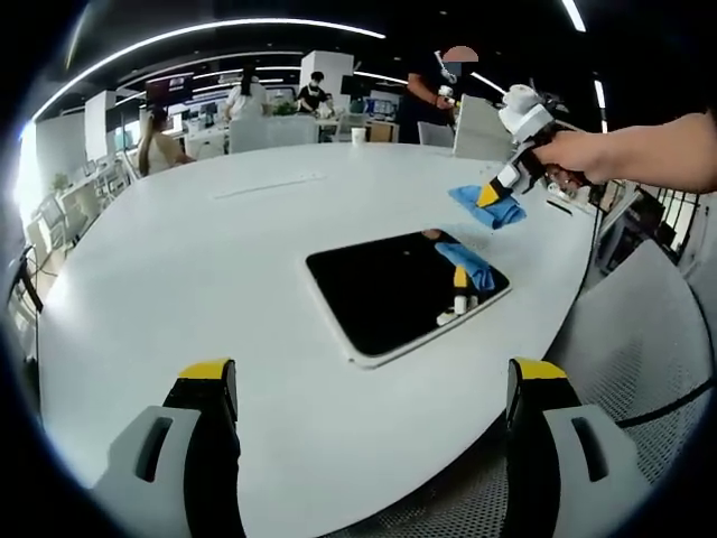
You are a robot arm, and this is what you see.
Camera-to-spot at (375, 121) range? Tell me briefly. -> The depth of the spot at (375, 121) is 347 cm.
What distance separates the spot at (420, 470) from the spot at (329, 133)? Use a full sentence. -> Between the spot at (420, 470) and the spot at (329, 133), the distance is 367 cm.
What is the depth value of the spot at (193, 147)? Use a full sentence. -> The camera is separated from the spot at (193, 147) by 241 cm.
